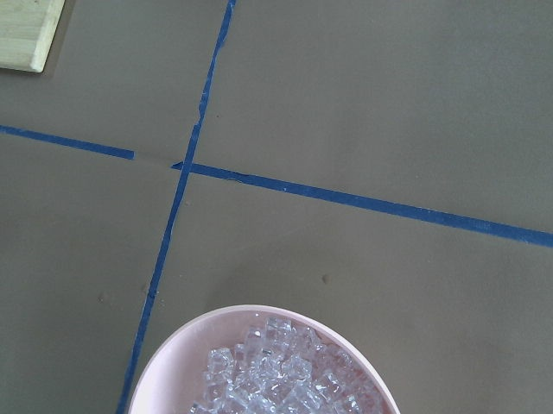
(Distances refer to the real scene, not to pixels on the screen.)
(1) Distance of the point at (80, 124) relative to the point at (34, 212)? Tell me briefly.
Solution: The distance is about 4.8 in.
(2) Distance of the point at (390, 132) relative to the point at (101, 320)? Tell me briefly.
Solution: The distance is about 13.9 in.
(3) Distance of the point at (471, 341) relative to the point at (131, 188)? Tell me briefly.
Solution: The distance is about 14.2 in.
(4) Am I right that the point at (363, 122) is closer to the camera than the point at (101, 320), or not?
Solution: yes
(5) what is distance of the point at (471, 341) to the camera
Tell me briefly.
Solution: Its depth is about 12.1 in.
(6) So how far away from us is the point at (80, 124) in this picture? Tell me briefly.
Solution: Maybe 19.0 in.
